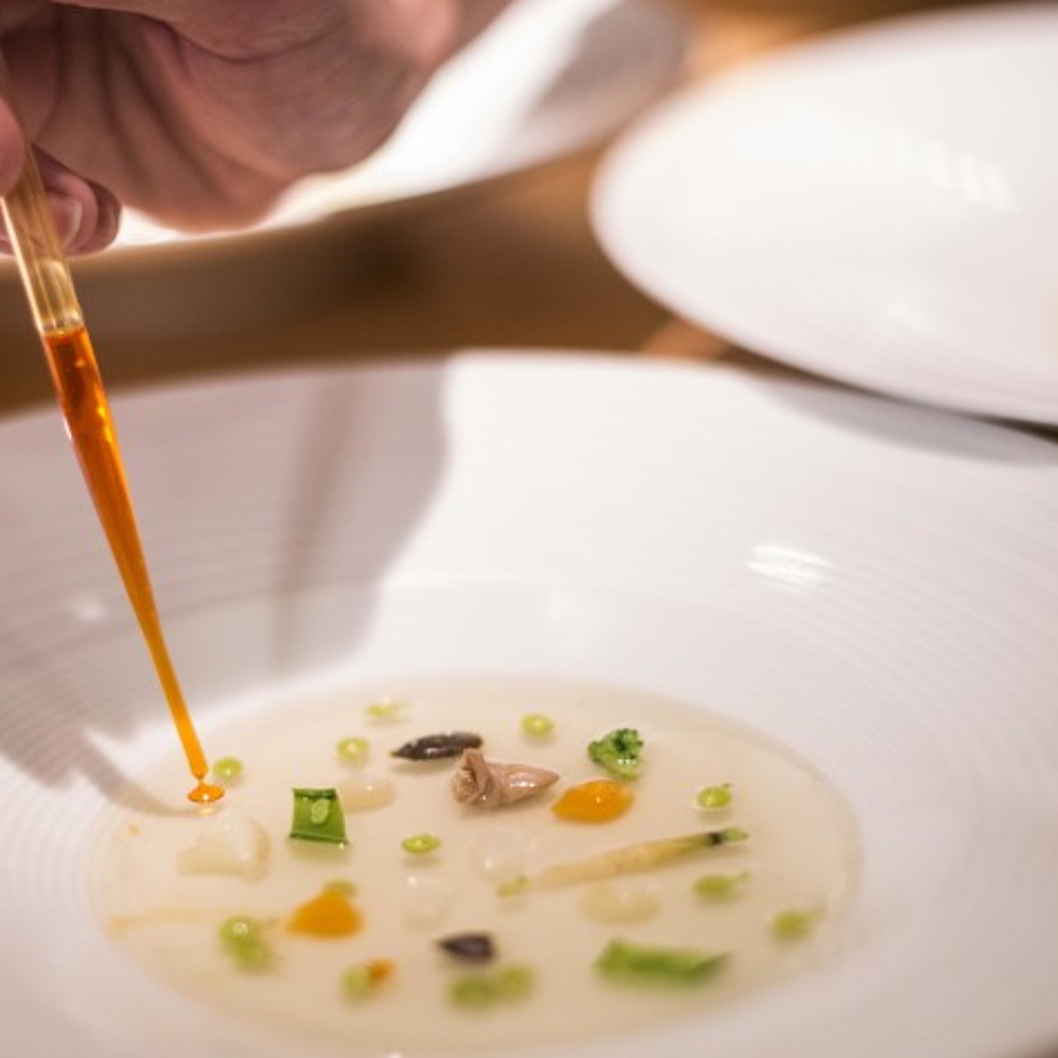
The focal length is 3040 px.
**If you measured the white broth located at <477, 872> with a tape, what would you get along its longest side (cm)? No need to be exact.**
~11 cm

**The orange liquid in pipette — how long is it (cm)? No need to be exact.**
~7 cm

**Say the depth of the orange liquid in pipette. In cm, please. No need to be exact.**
~46 cm

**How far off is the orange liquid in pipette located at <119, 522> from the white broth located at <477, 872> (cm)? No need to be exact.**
~8 cm

